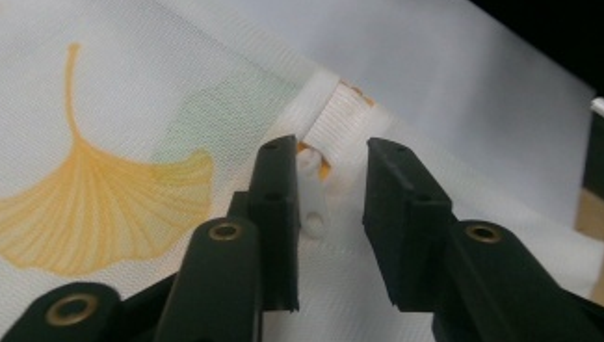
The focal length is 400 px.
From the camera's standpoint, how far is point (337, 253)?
102 mm

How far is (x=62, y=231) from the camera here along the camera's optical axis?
9.0cm

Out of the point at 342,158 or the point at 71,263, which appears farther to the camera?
the point at 342,158

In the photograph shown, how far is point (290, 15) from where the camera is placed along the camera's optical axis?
14.3cm

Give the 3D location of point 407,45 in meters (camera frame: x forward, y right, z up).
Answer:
(0.158, 0.041, 0.049)

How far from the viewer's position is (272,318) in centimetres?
9.8

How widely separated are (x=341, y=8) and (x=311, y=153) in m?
0.073

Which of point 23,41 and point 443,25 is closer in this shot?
point 23,41

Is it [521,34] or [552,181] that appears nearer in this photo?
[552,181]

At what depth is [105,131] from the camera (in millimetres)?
103

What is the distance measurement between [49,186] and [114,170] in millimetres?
14

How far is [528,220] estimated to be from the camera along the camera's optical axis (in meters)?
0.136

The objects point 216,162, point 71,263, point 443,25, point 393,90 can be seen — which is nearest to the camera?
point 71,263

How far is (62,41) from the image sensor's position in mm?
111

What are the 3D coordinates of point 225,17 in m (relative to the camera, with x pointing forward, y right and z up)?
(0.132, -0.025, 0.050)

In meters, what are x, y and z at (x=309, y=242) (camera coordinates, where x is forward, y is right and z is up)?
(0.101, 0.002, -0.018)

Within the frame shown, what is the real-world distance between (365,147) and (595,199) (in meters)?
0.134

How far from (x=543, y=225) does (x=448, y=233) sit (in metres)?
0.088

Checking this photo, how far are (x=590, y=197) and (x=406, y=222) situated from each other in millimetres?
157

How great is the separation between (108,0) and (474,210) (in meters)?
0.130

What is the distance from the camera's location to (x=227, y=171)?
0.109 m

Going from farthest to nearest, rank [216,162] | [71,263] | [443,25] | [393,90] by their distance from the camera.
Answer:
[443,25] > [393,90] > [216,162] > [71,263]

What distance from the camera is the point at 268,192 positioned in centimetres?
7.7
